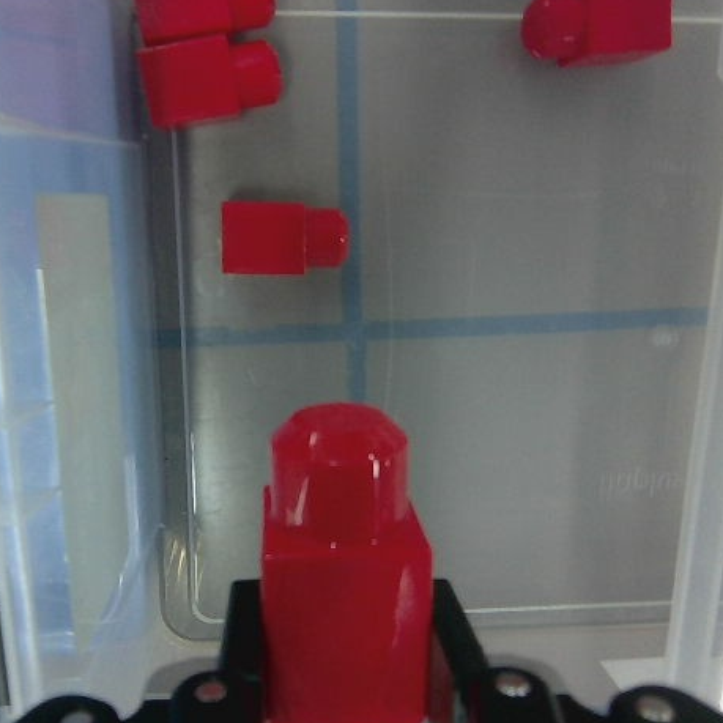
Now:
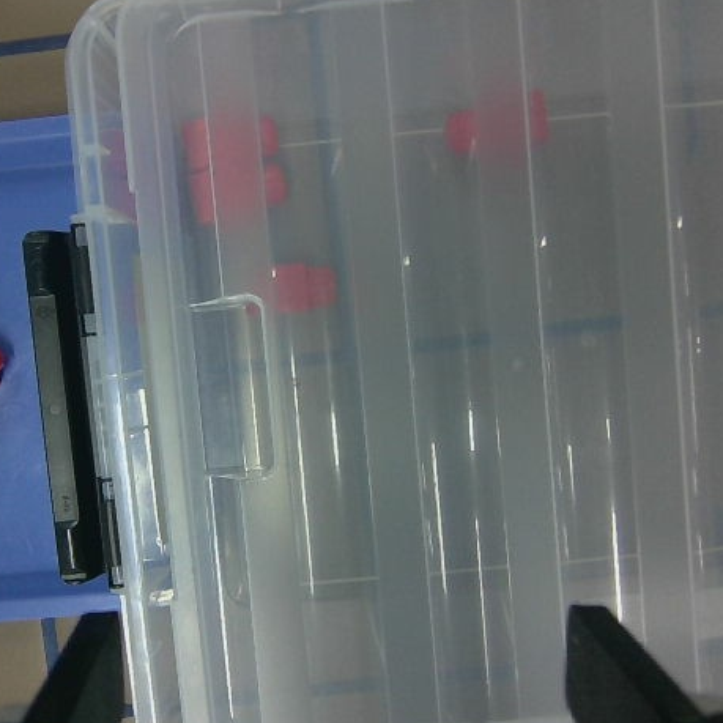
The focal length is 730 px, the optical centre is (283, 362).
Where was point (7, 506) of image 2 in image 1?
out of view
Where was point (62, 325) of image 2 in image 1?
out of view
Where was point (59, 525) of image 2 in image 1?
out of view
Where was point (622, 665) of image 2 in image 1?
on the gripper
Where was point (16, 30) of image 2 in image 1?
out of view
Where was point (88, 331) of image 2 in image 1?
out of view
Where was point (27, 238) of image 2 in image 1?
out of view
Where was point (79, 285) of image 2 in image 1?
out of view
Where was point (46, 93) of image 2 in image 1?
out of view
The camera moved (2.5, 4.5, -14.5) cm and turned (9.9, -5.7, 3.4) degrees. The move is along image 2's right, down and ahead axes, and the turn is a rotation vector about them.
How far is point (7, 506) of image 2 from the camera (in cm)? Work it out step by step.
Same point in image 1: out of view, so can't triangulate
Depth ≈ 51.6 cm
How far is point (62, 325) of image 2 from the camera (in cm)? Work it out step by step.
Same point in image 1: out of view, so can't triangulate
Depth ≈ 35.8 cm
